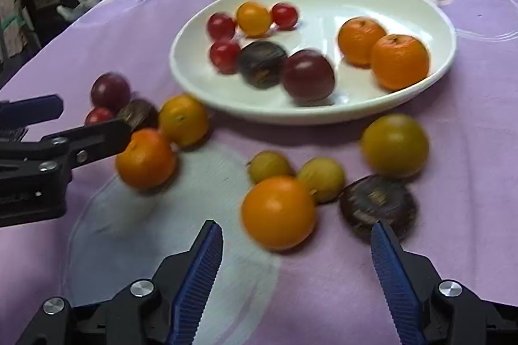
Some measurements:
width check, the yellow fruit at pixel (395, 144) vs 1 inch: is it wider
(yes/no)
Yes.

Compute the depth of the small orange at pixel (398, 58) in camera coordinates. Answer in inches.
I'd estimate 8.3 inches.

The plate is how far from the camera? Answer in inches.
Roughly 13.5 inches from the viewpoint.

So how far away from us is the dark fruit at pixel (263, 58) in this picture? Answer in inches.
It's 9.6 inches away.

